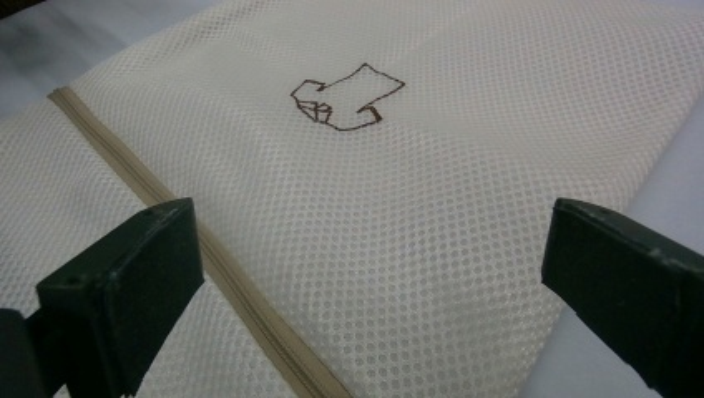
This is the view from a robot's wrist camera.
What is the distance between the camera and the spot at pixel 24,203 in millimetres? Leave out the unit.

193

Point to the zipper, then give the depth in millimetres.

141,176, 194 millimeters

